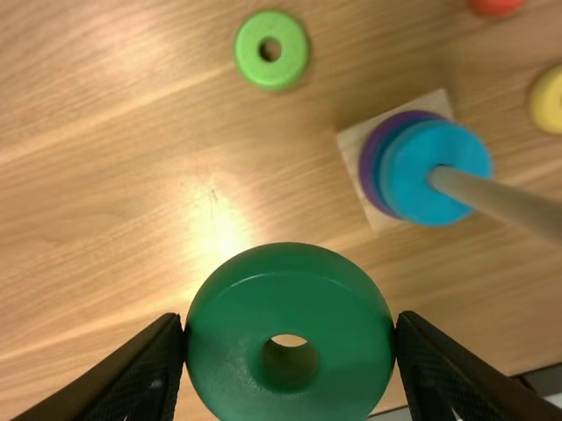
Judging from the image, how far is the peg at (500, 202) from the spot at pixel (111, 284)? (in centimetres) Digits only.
30.1
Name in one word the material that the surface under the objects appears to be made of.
Wood
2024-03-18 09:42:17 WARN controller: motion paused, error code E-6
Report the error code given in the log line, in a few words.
Error code E-6
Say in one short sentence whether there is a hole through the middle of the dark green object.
Yes, it has a hole through its middle.
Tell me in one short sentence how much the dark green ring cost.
I can't tell the ring's price from the photo.
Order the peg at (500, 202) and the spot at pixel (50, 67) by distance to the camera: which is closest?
peg at (500, 202)
